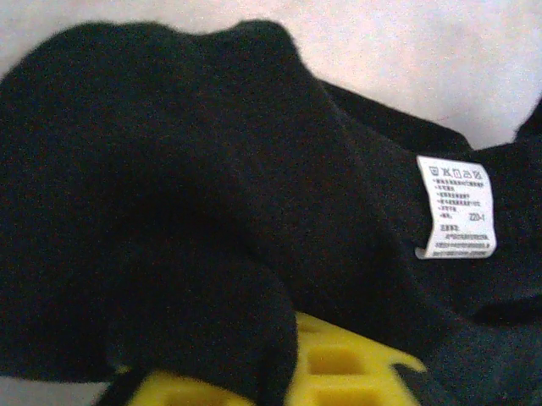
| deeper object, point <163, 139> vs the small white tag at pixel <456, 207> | The small white tag at pixel <456, 207>. |
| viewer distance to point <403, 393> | 5.5 centimetres. |
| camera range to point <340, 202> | 7.1 centimetres. |
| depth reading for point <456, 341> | 8.5 centimetres. |
